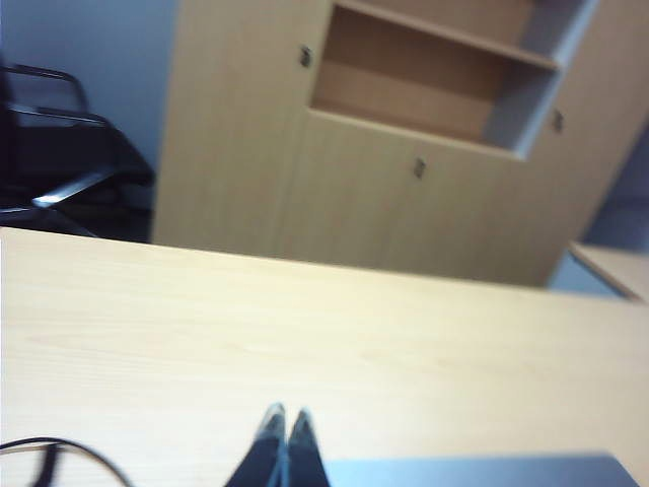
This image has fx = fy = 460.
the surface at <308, 363> distance to camera (cm): 53
the surface at <202, 115> distance from lens (cm): 173
far object the surface at <107, 289> vs the surface at <449, 156>: surface at <449, 156>
the surface at <51, 307> observed depth (cm): 51
the surface at <499, 194>-the surface at <167, 394> closer to camera: surface at <167, 394>
Euclidean distance the surface at <167, 394> to the surface at <449, 156> (cm): 177
point-to-point distance the surface at <107, 289>–the surface at <51, 307> (cm): 7
